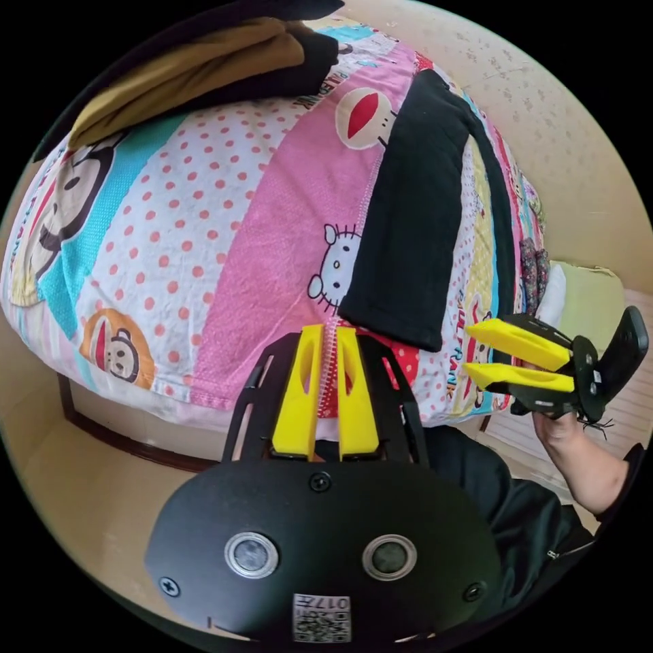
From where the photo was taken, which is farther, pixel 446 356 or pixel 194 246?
pixel 446 356

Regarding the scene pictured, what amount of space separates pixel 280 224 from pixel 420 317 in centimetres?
38.1

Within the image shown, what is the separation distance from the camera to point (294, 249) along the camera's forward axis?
32.8 cm

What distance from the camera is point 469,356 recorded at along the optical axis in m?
0.599

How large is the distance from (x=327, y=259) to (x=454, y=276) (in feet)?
1.437

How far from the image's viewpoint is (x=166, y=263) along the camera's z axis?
224 mm

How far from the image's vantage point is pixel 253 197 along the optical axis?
0.909 feet

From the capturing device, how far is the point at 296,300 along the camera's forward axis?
0.340 metres

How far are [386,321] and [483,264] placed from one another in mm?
642

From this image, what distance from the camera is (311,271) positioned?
1.156ft

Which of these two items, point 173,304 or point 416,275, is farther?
point 416,275

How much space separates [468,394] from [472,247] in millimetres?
562

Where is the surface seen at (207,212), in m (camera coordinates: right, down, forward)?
(-0.206, -0.202, 0.244)

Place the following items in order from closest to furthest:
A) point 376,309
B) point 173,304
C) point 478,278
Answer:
point 173,304
point 376,309
point 478,278

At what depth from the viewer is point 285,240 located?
317 mm

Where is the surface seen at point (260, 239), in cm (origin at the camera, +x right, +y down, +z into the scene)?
(-12.1, -16.2, 29.6)

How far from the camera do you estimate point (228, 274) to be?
27.5 cm

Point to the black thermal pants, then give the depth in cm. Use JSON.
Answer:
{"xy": [415, 218], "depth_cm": 43.4}

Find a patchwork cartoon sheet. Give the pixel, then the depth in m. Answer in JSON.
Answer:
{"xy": [224, 224], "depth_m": 0.263}
